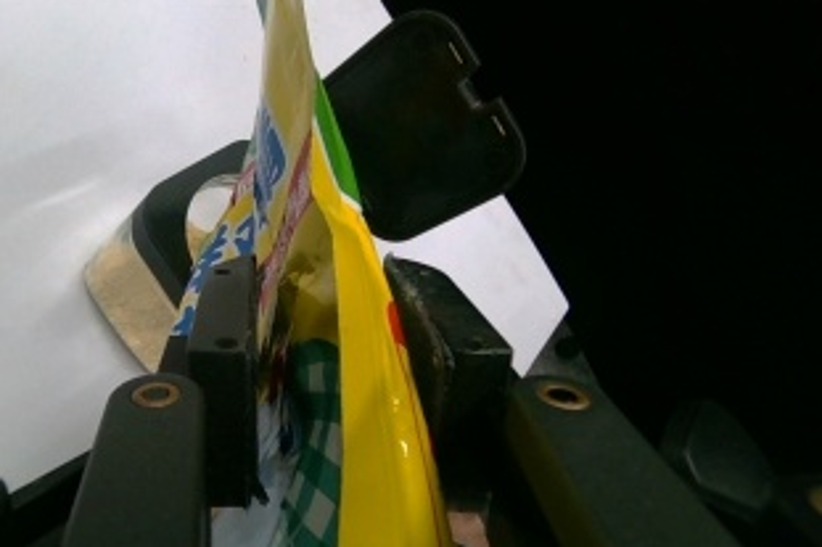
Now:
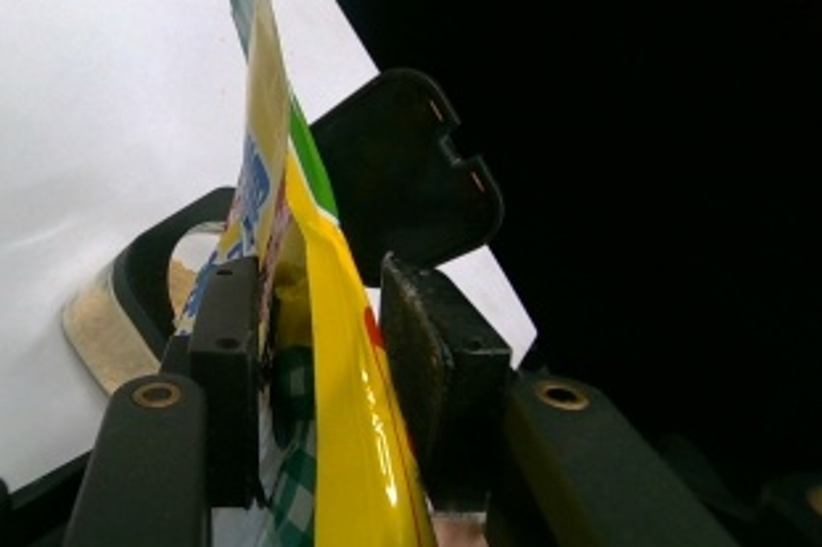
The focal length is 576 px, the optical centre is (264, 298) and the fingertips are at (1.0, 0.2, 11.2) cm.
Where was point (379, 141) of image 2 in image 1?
[397, 88]
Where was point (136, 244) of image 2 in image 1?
[153, 195]
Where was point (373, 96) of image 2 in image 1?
[391, 41]
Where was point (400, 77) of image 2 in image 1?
[419, 19]
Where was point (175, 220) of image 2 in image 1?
[191, 172]
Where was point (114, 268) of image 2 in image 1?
[134, 220]
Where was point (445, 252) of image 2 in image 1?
[463, 202]
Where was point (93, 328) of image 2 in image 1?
[116, 285]
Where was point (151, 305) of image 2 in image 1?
[170, 253]
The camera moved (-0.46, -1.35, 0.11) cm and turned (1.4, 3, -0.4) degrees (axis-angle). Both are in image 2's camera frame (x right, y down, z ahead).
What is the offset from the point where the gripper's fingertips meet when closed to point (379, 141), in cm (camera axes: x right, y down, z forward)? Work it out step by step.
In image 1: (397, 88)
Lens distortion: small
With the camera's turn undone = (397, 88) rotated by (-1.4, -3, 0.4) degrees = (366, 107)
Disparity in y = 107 − 141 = -34 px
Pixels from centre = 107 − 298 = -191 px
Depth = (focal length × move down − pixels from centre × move ahead) / disparity = (576 × (-1.35) − (-191) × 0.11) / (-34) = (-777.6 − (-21.01)) / (-34) = -756.59 / (-34) = 22.3 cm
Right of the camera = (x − centre x) × depth / focal length = (379 − 264) × 22.3 / 576 = 4.5 cm
Down from the camera = (y − centre y) × depth / focal length = (141 − 298) × 22.3 / 576 = -6.1 cm
Offset = (right, down, depth) − fingertips = (4.5, -6.1, 22.3) − (1.0, 0.2, 11.2) = (3.5, -6.3, 11.1) cm
Between the fingers? no
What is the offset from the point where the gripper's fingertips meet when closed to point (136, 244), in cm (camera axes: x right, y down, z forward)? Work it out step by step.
In image 1: (153, 195)
Lens distortion: small
With the camera's turn undone = (153, 195) rotated by (-1.4, -3, 0.4) degrees = (123, 207)
Disparity in y = 207 − 244 = -37 px
Pixels from centre = 207 − 298 = -91 px
Depth = (focal length × move down − pixels from centre × move ahead) / disparity = (576 × (-1.35) − (-91) × 0.11) / (-37) = (-777.6 − (-10.01)) / (-37) = -767.59 / (-37) = 20.7 cm
Right of the camera = (x − centre x) × depth / focal length = (136 − 264) × 20.7 / 576 = -4.6 cm
Down from the camera = (y − centre y) × depth / focal length = (244 − 298) × 20.7 / 576 = -1.9 cm
Offset = (right, down, depth) − fingertips = (-4.6, -1.9, 20.7) − (1.0, 0.2, 11.2) = (-5.6, -2.1, 9.5) cm
Between the fingers? no
